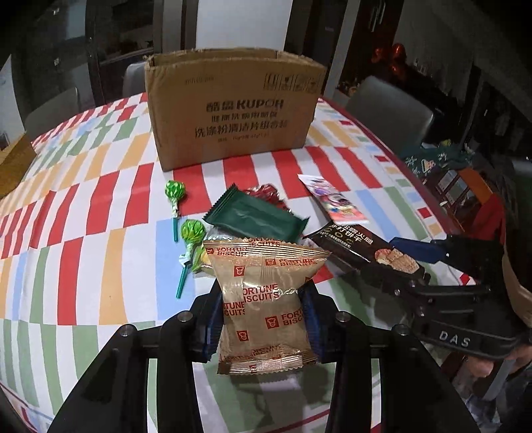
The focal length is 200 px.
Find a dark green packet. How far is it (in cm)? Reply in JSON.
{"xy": [244, 215], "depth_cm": 19.3}
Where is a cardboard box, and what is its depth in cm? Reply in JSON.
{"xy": [216, 104], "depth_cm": 20.8}
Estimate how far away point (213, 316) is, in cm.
8.3
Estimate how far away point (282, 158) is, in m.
0.308
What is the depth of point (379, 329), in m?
0.070
